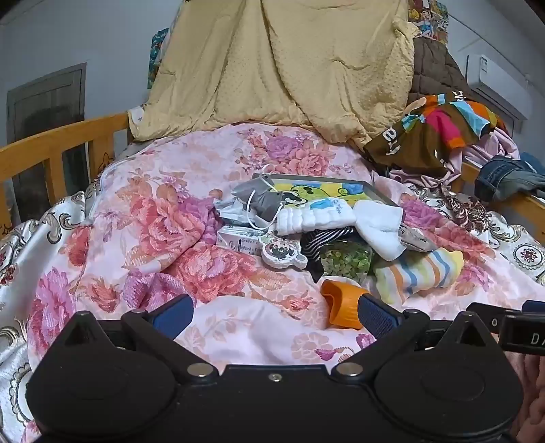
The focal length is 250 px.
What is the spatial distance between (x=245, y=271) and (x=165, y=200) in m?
0.19

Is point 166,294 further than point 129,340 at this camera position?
Yes

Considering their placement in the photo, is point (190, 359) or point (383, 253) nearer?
point (190, 359)

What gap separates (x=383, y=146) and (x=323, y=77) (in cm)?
48.8

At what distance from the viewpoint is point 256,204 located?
1.464ft

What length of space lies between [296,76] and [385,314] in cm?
115.1

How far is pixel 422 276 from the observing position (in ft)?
1.13

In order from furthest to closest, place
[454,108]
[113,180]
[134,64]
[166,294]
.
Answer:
[134,64]
[454,108]
[113,180]
[166,294]

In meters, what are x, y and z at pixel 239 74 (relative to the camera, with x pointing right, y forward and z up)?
(-0.153, 0.924, 0.688)

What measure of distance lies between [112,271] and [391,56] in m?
1.19

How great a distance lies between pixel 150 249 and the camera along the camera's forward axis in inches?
12.45

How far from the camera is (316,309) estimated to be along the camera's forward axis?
320mm

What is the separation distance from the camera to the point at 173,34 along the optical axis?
936 mm

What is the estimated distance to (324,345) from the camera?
21.8 centimetres

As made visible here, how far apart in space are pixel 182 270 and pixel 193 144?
1.787 feet

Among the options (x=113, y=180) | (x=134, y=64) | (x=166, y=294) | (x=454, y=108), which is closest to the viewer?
(x=166, y=294)

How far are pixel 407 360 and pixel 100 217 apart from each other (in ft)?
1.17

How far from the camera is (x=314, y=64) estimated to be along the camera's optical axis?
3.330 feet

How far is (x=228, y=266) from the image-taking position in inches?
13.86

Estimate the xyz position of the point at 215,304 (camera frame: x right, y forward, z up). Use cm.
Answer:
(-6.4, 25.9, -7.3)

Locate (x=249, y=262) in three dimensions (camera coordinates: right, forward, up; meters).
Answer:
(-0.038, 0.367, -0.039)

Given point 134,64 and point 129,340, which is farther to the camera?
point 134,64

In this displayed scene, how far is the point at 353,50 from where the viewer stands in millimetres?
993
